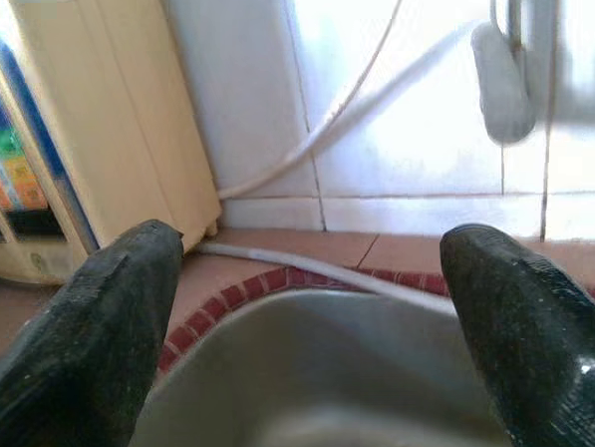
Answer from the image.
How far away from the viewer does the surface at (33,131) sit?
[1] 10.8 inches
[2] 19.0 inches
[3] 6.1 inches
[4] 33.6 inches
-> 1
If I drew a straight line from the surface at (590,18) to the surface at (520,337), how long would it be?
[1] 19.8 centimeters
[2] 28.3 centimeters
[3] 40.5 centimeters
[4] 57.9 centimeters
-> 2
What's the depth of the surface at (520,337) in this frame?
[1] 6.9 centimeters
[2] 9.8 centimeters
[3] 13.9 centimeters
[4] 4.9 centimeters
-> 1
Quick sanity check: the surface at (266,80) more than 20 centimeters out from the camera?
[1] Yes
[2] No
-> 1
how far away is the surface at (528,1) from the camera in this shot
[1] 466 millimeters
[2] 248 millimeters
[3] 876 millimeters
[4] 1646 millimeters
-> 2
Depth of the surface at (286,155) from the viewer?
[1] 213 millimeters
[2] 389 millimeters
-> 2
